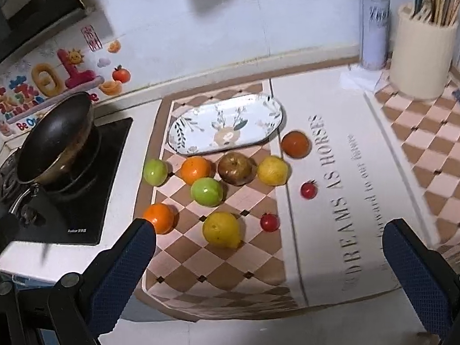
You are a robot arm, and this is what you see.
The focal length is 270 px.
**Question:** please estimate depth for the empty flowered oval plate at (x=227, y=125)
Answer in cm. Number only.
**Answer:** 64

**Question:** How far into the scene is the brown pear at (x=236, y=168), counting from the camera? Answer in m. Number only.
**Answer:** 0.49

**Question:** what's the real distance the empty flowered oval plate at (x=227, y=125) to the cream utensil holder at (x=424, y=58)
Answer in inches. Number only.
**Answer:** 19

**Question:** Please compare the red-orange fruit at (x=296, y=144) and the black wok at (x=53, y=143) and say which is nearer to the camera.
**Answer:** red-orange fruit

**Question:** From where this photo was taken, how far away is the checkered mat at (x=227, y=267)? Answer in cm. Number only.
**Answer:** 42

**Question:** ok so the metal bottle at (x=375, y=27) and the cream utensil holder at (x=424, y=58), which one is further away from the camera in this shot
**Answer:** metal bottle

